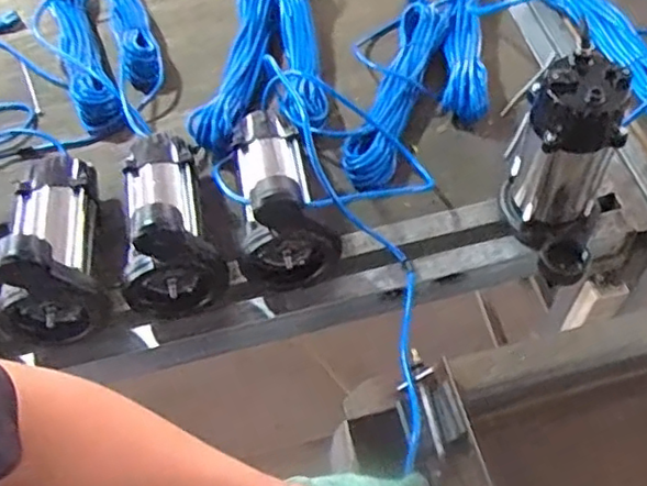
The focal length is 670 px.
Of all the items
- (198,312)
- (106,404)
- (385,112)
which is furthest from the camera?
(385,112)

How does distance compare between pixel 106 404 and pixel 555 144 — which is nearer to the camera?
pixel 106 404

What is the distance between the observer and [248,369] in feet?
5.527

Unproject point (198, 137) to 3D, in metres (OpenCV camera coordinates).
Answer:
(-0.182, -0.152, 0.981)

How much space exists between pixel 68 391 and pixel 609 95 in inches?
22.06

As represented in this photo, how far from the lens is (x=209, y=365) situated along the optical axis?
1.690m

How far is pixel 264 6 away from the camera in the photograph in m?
1.088

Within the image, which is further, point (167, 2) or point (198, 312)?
point (167, 2)

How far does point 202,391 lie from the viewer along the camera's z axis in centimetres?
168.8

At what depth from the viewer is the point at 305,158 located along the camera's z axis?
938 millimetres

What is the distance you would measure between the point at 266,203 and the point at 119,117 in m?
0.415

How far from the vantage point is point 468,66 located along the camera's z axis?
0.984 m

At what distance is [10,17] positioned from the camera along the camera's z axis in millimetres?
1241

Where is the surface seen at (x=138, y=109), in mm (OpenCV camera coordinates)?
(-286, -207, 1051)

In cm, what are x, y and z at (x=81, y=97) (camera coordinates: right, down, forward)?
(-37.2, -22.4, 104.4)

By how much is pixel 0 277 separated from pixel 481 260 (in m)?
0.562

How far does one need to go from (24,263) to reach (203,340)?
22.8cm

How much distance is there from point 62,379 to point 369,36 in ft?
2.637

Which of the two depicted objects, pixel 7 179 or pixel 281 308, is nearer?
pixel 281 308

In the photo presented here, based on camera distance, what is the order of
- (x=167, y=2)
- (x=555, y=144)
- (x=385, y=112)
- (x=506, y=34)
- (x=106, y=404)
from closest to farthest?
1. (x=106, y=404)
2. (x=555, y=144)
3. (x=385, y=112)
4. (x=506, y=34)
5. (x=167, y=2)

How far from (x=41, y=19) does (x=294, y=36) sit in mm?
464

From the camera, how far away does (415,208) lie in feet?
2.984

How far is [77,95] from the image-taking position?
1045mm
